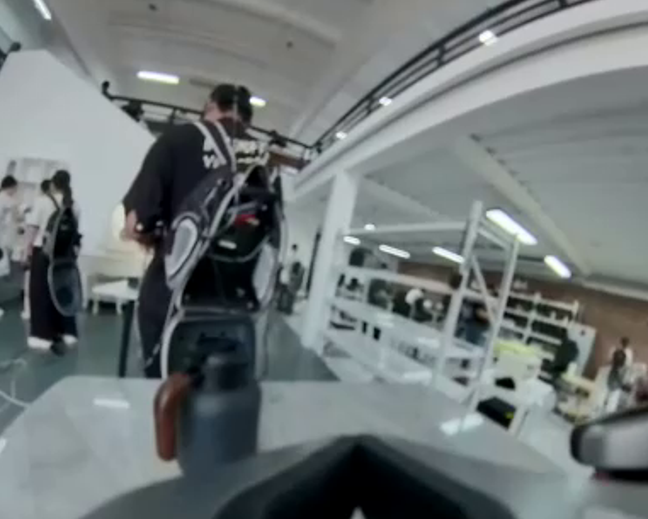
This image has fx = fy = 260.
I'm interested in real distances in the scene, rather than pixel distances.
| straight-line distance the spot at pixel column 545, row 215 to the spot at pixel column 351, row 201 | 2.66 metres |
| farther from viewpoint the spot at pixel column 375, row 361 vs the spot at pixel column 563, row 366 | the spot at pixel column 563, row 366 |
| the spot at pixel column 410, row 416 range from camera | 0.59 metres |
| estimated depth of the spot at pixel column 545, row 215 | 2.80 metres |
| farther item, the spot at pixel column 562, row 325 vs the spot at pixel column 351, row 201 | the spot at pixel column 562, row 325 |
| the spot at pixel column 577, row 181 distance to camera | 1.95 metres |
